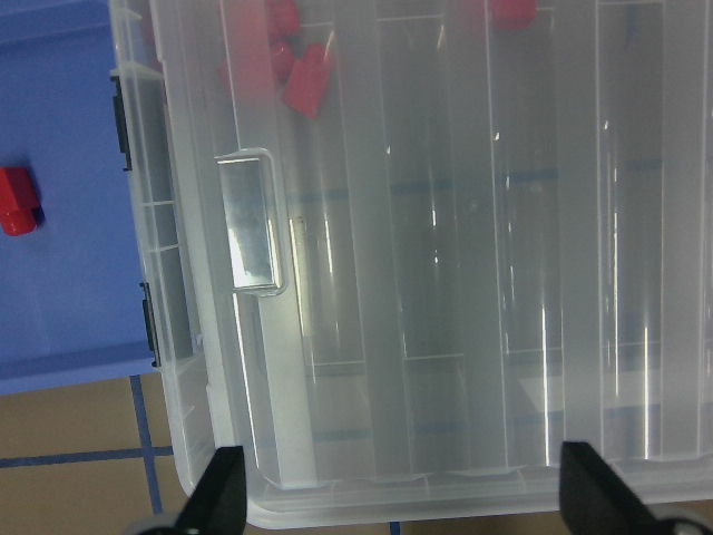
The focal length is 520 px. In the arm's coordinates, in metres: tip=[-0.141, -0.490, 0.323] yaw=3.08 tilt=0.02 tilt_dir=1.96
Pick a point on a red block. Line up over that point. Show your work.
Red block: pixel (18, 200)
Going straight down, the gripper lands at: (371, 284)
Error right in the picture ≈ -0.307 m
Error up in the picture ≈ 0.083 m
Picture right, in the arm's axes = (cos(yaw), sin(yaw)) = (cos(3.08), sin(3.08)) = (-0.998, 0.062)
Picture up, in the arm's axes = (-sin(yaw), cos(yaw)) = (-0.062, -0.998)
Move = error right × picture right + error up × picture up = -0.307 × (-0.998, 0.062) + 0.083 × (-0.062, -0.998) = (0.301, -0.102) m
Goal = tip + move = (-0.141, -0.490) + (0.301, -0.102) = (0.160, -0.592) m
Length of the move = √(0.301² + (-0.102)²) = 0.318 m
Lined up already (within 0.02 m)? 0.318 ≥ 0.02, so no
